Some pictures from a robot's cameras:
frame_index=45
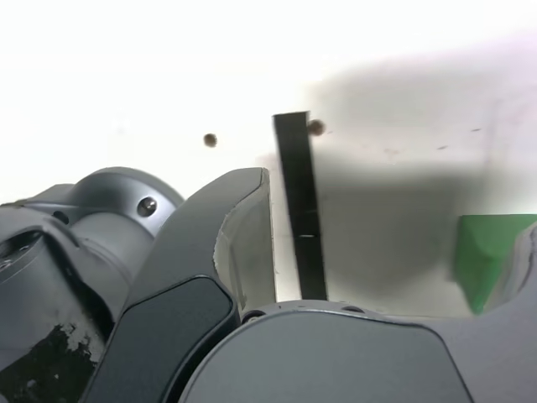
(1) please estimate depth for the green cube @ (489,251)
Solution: 158 millimetres
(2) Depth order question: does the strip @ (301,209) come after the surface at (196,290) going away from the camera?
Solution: yes
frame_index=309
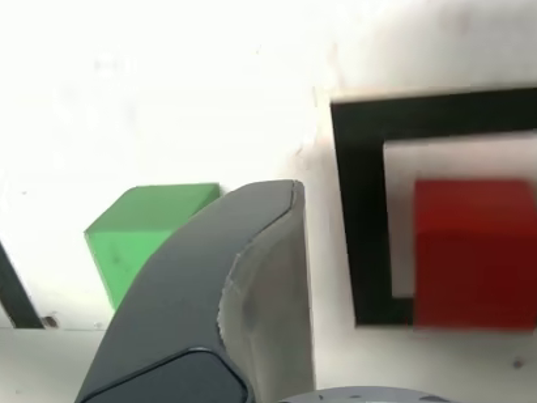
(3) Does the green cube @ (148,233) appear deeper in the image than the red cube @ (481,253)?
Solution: yes
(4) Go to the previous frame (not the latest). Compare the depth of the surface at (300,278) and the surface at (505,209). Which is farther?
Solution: the surface at (300,278)
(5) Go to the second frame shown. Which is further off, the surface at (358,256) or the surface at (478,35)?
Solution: the surface at (358,256)
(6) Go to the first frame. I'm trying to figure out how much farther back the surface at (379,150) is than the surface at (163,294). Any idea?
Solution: 110 millimetres
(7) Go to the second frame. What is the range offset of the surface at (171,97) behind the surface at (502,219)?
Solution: 41 millimetres
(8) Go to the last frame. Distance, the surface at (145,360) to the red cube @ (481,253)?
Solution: 118 millimetres
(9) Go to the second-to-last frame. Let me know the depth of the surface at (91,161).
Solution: 225 millimetres
